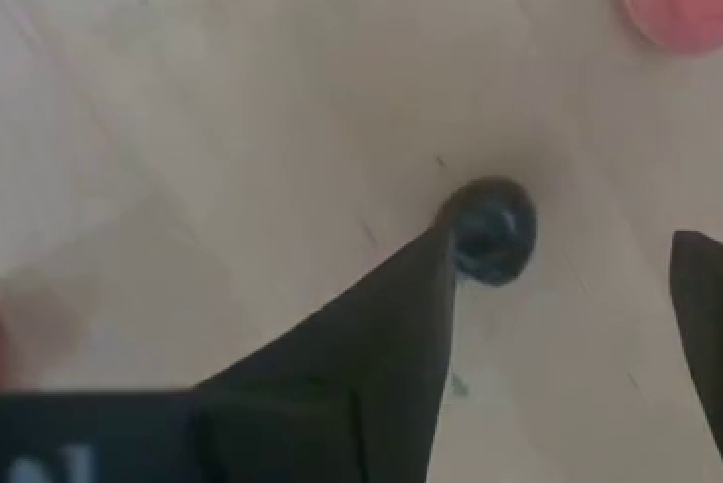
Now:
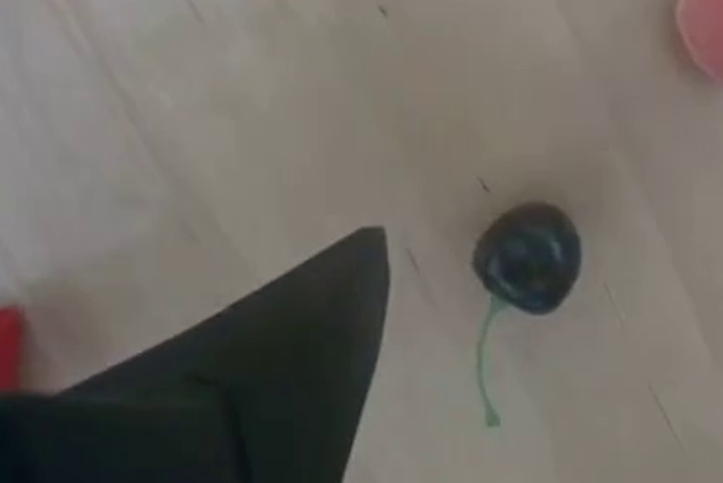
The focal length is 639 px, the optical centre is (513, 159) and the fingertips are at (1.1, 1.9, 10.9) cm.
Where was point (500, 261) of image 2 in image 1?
[457, 234]
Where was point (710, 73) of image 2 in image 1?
[656, 42]
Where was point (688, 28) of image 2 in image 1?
out of view
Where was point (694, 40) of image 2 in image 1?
[638, 9]
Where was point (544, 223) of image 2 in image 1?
[499, 196]
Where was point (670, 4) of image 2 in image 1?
out of view
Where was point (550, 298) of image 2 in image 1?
[508, 269]
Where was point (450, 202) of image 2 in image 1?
[406, 179]
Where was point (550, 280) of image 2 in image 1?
[507, 252]
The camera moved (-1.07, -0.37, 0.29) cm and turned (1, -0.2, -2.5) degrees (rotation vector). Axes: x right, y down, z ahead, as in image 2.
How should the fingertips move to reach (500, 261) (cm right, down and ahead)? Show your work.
Same point in image 1: (457, 234)
Lens distortion: small
With the camera's turn undone = (457, 234) rotated by (-1, 0.2, 2.5) degrees = (456, 243)
Shift in x = 456 - 500 = -44 px
Pixels from centre = 456 - 513 = -57 px
Depth = (focal length · move right - pixels from centre · move ahead) / shift = (639 · (-1.07) - (-57) · 0.29) / (-44) = (-683.73 - (-16.53)) / (-44) = -667.2 / (-44) = 15.2 cm
Right of the camera = (x - centre x) · depth / focal length = (500 - 513) · 15.2 / 639 = -0.3 cm
Down from the camera = (y - centre y) · depth / focal length = (261 - 159) · 15.2 / 639 = 2.4 cm
Offset = (right, down, depth) - fingertips = (-0.3, 2.4, 15.2) - (1.1, 1.9, 10.9) = (-1.4, 0.5, 4.3) cm
If I closed now, would that point be between the fingertips? no
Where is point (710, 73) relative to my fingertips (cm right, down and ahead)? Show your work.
Same point in image 1: (656, 42)
Lens distortion: small
With the camera's turn undone = (656, 42) rotated by (-1, 0.2, 2.5) degrees = (663, 60)
Shift in x = 663 - 710 = -47 px
Pixels from centre = 663 - 513 = 150 px
Depth = (focal length · move right - pixels from centre · move ahead) / shift = (639 · (-1.07) - 150 · 0.29) / (-47) = (-683.73 - 43.5) / (-47) = -727.23 / (-47) = 15.5 cm
Right of the camera = (x - centre x) · depth / focal length = (710 - 513) · 15.5 / 639 = 4.8 cm
Down from the camera = (y - centre y) · depth / focal length = (73 - 159) · 15.5 / 639 = -2.1 cm
Offset = (right, down, depth) - fingertips = (4.8, -2.1, 15.5) - (1.1, 1.9, 10.9) = (3.7, -4.0, 4.6) cm
If I closed now, would that point be between the fingertips? no
